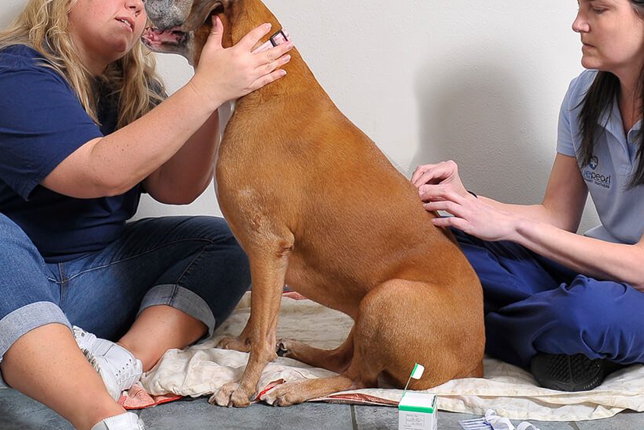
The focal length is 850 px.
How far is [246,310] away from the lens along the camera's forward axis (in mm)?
2816

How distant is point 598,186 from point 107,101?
1.39 metres

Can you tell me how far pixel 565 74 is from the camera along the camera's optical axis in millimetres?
2870

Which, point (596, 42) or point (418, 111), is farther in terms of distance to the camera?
point (418, 111)

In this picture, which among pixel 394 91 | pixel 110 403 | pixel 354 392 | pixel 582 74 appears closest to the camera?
pixel 110 403

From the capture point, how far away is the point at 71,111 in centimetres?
206

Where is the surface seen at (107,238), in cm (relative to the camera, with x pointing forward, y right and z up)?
(239, -60, -7)

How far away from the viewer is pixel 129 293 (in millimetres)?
2407

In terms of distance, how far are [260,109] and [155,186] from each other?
1.95 feet

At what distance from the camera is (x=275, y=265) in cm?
205

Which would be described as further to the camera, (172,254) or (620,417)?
(172,254)

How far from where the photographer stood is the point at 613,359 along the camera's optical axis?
2.14 m

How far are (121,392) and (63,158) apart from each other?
584mm

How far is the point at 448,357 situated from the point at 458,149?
1.09m

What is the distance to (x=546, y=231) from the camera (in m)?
2.09

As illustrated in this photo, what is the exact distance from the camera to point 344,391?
6.87 feet

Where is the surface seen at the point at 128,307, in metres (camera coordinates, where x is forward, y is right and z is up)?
(2.41, -0.55, -0.26)

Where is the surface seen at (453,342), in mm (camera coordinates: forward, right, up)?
(2009, 310, -300)

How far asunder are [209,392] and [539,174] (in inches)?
56.7

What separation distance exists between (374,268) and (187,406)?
568 millimetres

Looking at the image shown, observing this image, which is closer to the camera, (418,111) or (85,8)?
(85,8)

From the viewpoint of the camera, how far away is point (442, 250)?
6.78 ft

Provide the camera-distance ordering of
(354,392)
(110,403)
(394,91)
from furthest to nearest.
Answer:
(394,91) > (354,392) > (110,403)
